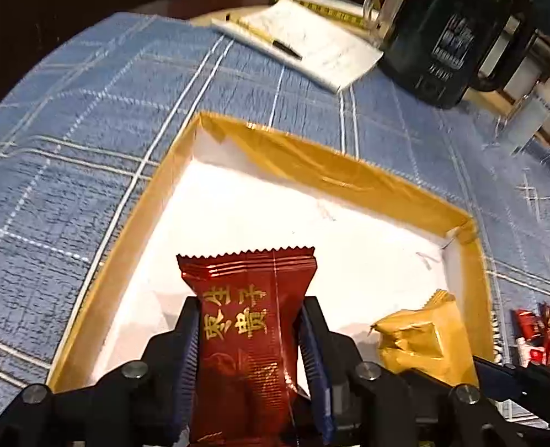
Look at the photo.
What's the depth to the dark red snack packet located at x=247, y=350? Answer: around 0.099 meters
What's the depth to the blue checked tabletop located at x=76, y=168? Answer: around 0.208 meters
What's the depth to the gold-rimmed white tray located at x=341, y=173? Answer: around 0.237 meters
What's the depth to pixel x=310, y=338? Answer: around 0.093 meters
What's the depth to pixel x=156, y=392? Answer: around 0.070 meters
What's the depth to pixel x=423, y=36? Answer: around 0.374 meters
